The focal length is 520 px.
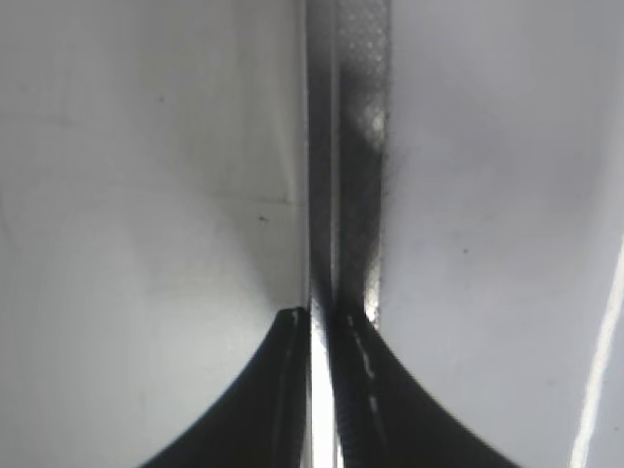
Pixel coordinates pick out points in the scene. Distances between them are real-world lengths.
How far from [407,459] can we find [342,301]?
5.8 cm

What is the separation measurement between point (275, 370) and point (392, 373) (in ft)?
0.065

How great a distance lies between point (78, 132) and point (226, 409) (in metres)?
0.060

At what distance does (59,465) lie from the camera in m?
0.126

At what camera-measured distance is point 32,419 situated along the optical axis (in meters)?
0.123

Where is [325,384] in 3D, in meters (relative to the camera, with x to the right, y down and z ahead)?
(0.003, 0.036, 0.125)

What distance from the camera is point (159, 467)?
0.063 meters

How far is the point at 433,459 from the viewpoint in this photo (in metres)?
0.065

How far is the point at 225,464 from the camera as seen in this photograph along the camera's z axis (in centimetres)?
6.4

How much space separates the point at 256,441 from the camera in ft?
0.232

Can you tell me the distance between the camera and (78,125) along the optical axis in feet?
0.328

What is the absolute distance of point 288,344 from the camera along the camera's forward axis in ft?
0.322

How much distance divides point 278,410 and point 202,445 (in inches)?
0.54

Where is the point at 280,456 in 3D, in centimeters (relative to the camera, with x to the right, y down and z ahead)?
(-0.4, 2.8, 6.6)

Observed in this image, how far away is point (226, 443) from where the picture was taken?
7.0 centimetres

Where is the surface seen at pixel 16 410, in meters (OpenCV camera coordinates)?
(-0.068, 0.041, 0.122)

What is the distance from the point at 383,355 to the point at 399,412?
0.017 metres

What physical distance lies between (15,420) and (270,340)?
69mm
